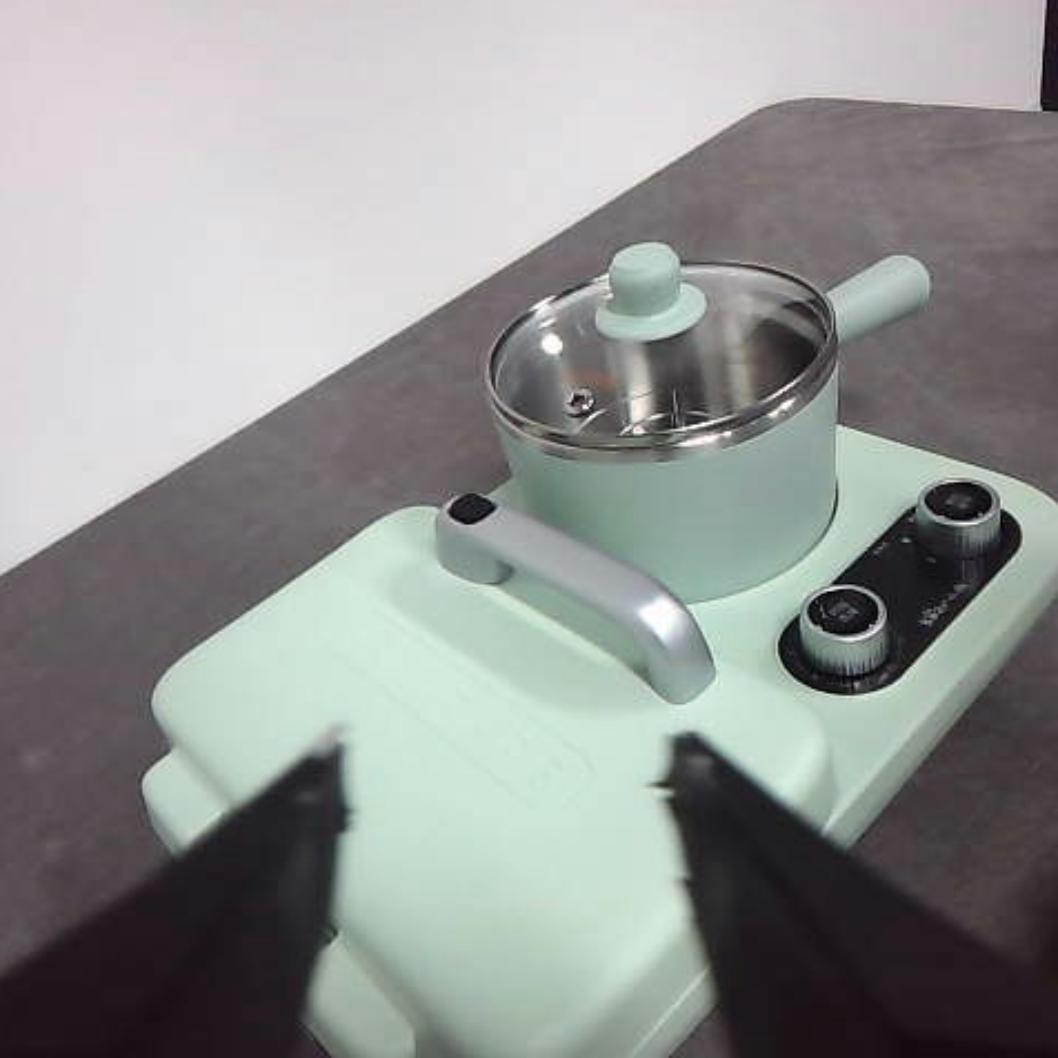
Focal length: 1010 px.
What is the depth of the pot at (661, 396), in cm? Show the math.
Physical size ≈ 16.5 cm
Opposite edges: (527, 311), (835, 445)
Size in pixels = √((835 − 527)² + (445 − 311)²) = 336 px
Distance = focal length × physical size / size in pixels = 1010 × 16.5 / 336 = 49.6 cm
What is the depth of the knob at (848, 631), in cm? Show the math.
Physical size ≈ 3.2 cm
Opposite edges: (801, 631), (887, 631)
Size in pixels = 887 − 801 = 86 px
Distance = focal length × physical size / size in pixels = 1010 × 3.2 / 86 = 37.6 cm
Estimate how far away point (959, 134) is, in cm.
91.4
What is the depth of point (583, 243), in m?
0.923
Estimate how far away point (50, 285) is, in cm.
66.6
